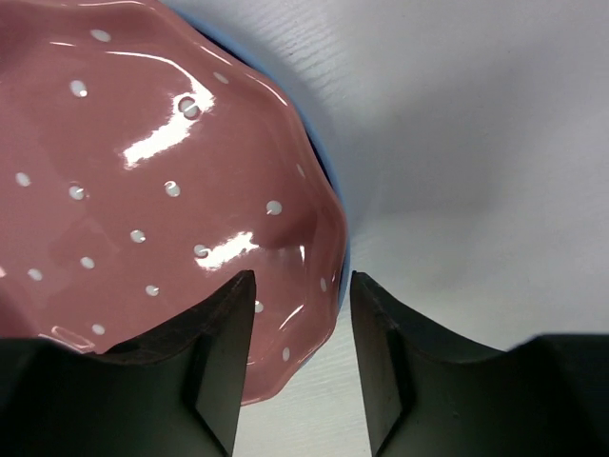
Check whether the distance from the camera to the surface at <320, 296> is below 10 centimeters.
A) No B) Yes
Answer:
A
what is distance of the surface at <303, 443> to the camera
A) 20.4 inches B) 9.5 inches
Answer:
B
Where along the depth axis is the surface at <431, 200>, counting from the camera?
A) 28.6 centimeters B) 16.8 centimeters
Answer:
B
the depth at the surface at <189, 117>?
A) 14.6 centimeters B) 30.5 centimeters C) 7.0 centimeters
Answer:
A
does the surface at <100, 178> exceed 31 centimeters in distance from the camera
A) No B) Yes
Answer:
A
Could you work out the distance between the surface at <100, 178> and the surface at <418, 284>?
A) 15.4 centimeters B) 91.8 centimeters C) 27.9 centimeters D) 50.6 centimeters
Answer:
A
